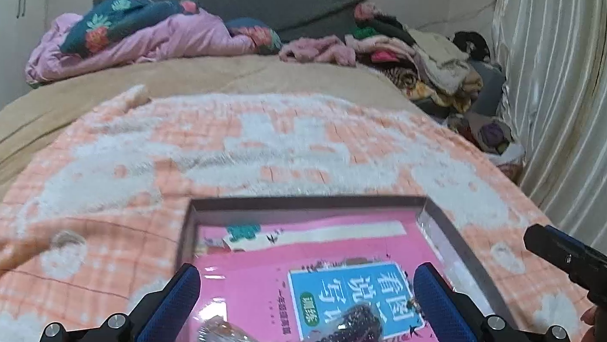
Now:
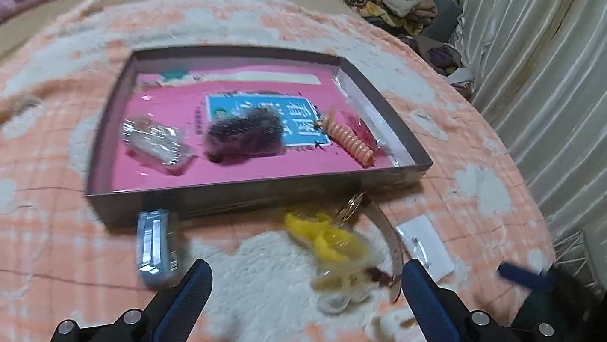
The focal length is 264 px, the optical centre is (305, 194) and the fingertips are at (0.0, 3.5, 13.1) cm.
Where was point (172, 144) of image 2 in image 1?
out of view
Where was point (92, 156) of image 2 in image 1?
out of view
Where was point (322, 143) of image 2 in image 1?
[416, 326]
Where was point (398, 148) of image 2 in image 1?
[487, 314]
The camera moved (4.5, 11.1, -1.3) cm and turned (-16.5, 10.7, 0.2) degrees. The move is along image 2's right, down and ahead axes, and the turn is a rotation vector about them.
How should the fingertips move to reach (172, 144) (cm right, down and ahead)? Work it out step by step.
In image 1: out of view, so can't triangulate
Estimated depth ≈ 19.1 cm
Right of the camera ≈ -10.7 cm
Down from the camera ≈ -4.1 cm
Offset = (right, down, depth) - fingertips = (-10.7, -4.1, 19.1) - (0.0, 3.5, 13.1) = (-10.7, -7.6, 6.0) cm
Between the fingers? no
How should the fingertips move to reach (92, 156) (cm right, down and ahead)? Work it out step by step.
In image 1: out of view, so can't triangulate
Estimated depth ≈ 14.2 cm
Right of the camera ≈ -15.2 cm
Down from the camera ≈ -2.8 cm
Offset = (right, down, depth) - fingertips = (-15.2, -2.8, 14.2) - (0.0, 3.5, 13.1) = (-15.2, -6.3, 1.1) cm
Between the fingers? no
